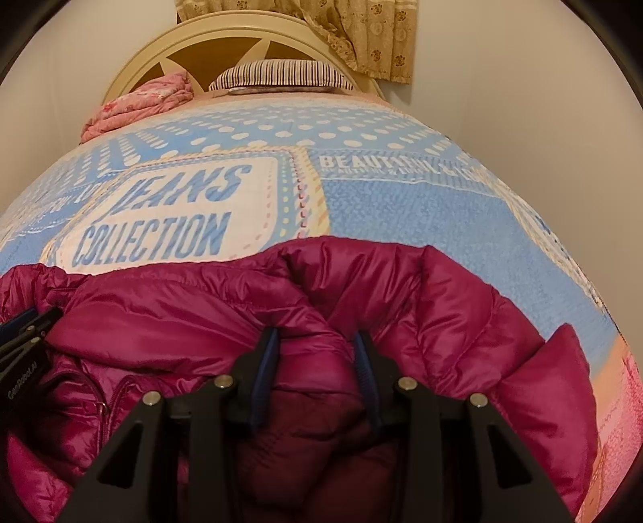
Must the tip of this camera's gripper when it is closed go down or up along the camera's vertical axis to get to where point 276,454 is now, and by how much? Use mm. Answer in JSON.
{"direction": "down", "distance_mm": 26}

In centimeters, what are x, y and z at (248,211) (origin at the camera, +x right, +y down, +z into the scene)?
(-5.7, -5.6, 20.3)

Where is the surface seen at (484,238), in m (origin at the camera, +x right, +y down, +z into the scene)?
(0.165, -0.037, 0.198)

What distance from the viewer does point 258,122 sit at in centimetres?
42.8

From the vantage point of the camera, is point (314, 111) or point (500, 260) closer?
point (500, 260)

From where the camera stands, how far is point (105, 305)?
0.336 ft

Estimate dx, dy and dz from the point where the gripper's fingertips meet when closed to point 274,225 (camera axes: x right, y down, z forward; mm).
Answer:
(-33, -76, 60)

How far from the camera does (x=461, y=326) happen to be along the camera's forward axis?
101 millimetres

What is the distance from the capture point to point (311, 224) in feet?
0.633

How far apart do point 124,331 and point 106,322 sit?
1.6cm

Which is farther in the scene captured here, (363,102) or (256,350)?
(363,102)

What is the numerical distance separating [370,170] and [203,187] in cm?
19.4

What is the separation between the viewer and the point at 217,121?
461mm

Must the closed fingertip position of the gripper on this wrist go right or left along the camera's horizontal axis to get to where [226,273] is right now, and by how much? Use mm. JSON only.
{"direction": "left", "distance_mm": 47}

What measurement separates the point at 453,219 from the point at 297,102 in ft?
2.188

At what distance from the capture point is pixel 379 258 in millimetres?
125

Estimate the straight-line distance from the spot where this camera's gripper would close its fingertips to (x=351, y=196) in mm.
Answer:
152

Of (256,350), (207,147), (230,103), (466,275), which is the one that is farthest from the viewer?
(230,103)

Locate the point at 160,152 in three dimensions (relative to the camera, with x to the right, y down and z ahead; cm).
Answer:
(-27.0, -21.7, 33.1)

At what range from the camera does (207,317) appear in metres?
0.110

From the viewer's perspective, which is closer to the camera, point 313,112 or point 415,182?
point 415,182

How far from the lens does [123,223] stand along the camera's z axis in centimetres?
19.2

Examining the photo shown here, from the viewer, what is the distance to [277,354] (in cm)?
10.4

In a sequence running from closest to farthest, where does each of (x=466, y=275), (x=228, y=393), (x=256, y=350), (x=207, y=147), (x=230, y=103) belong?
1. (x=228, y=393)
2. (x=256, y=350)
3. (x=466, y=275)
4. (x=207, y=147)
5. (x=230, y=103)

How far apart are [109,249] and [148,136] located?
0.472m

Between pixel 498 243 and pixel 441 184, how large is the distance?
0.110 m

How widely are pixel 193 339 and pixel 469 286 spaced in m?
0.141
